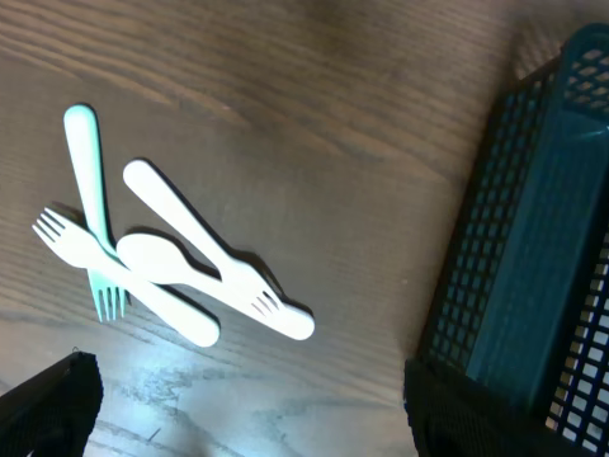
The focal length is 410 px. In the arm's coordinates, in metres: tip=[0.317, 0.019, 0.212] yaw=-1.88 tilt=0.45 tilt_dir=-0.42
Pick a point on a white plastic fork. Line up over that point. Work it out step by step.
White plastic fork: pixel (242, 281)
Where the gripper would land: (230, 273)
Error right in the image: about 0.009 m
Error up in the image: about -0.006 m
Image right, in the arm's axes = (cos(yaw), sin(yaw)) = (cos(-1.88), sin(-1.88)) = (-0.304, -0.953)
Image up, in the arm's axes = (-sin(yaw), cos(yaw)) = (0.953, -0.304)
Move = error right * image right + error up * image up = 0.009 * (-0.304, -0.953) + (-0.006) * (0.953, -0.304) = (-0.008, -0.007) m
Target = tip + move = (0.317, 0.019) + (-0.008, -0.007) = (0.309, 0.012) m
Length of the move = sqrt((-0.008)^2 + (-0.007)^2) = 0.011 m
Lined up already (within 0.02 m)? 0.011 < 0.02, so yes
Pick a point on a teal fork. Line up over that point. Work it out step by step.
Teal fork: pixel (80, 116)
Where the gripper would land: (230, 273)
Error right in the image: about -0.111 m
Error up in the image: about 0.115 m
Image right, in the arm's axes = (cos(yaw), sin(yaw)) = (cos(-1.88), sin(-1.88)) = (-0.304, -0.953)
Image up, in the arm's axes = (-sin(yaw), cos(yaw)) = (0.953, -0.304)
Move = error right * image right + error up * image up = -0.111 * (-0.304, -0.953) + 0.115 * (0.953, -0.304) = (0.143, 0.071) m
Target = tip + move = (0.317, 0.019) + (0.143, 0.071) = (0.460, 0.090) m
Length of the move = sqrt(0.143^2 + 0.071^2) = 0.160 m
Lined up already (within 0.02 m)? 0.160 >= 0.02, so no
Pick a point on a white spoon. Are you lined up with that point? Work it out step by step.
White spoon: pixel (150, 254)
Where the gripper would land: (230, 273)
Error right in the image: about -0.059 m
Error up in the image: about 0.013 m
Image right, in the arm's axes = (cos(yaw), sin(yaw)) = (cos(-1.88), sin(-1.88)) = (-0.304, -0.953)
Image up, in the arm's axes = (-sin(yaw), cos(yaw)) = (0.953, -0.304)
Move = error right * image right + error up * image up = -0.059 * (-0.304, -0.953) + 0.013 * (0.953, -0.304) = (0.030, 0.052) m
Target = tip + move = (0.317, 0.019) + (0.030, 0.052) = (0.347, 0.071) m
Length of the move = sqrt(0.030^2 + 0.052^2) = 0.060 m
Lined up (within 0.02 m)? 0.060 >= 0.02, so no
